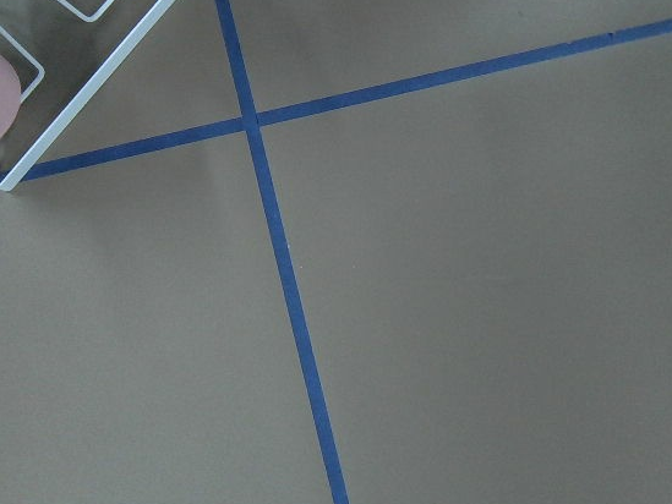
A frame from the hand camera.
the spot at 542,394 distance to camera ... 38.5 centimeters
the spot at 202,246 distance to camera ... 38.7 centimeters
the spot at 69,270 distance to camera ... 38.5 centimeters
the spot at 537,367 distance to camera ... 38.6 centimeters
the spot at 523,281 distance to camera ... 38.9 centimeters
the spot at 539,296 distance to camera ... 38.9 centimeters
